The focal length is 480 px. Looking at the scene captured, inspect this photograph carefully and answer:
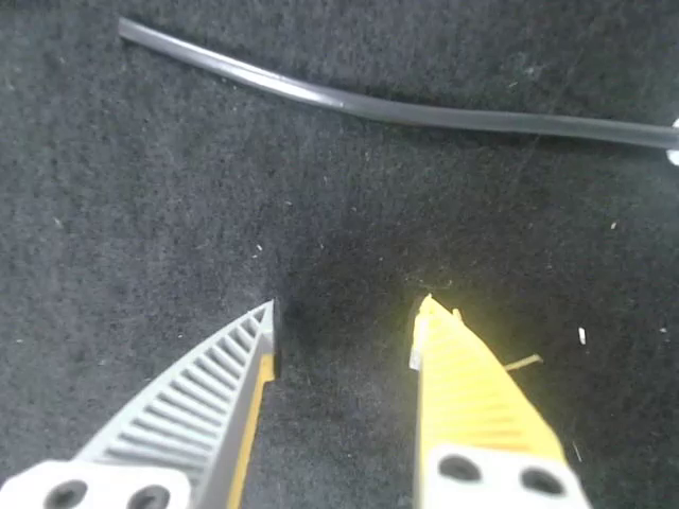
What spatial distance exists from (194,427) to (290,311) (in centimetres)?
4.6

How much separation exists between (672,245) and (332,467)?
10.7 cm

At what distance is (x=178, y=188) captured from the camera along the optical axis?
0.391 feet

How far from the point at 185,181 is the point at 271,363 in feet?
0.160

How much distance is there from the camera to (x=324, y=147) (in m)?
0.117

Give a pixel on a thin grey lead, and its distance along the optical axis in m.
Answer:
[403, 109], 0.116 m

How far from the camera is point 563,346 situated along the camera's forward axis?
129 millimetres

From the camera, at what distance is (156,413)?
3.45 inches

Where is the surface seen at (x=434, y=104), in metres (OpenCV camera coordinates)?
(0.026, -0.034, 0.115)

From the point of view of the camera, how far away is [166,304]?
0.412 feet

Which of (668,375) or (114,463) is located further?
(668,375)

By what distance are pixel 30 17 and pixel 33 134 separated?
0.026 m

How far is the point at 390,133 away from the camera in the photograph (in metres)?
0.117

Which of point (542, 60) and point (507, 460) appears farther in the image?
point (542, 60)

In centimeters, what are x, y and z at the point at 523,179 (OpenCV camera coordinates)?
(4.9, -1.7, 12.0)

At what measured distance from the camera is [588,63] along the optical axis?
0.114m

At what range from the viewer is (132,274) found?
4.86 inches
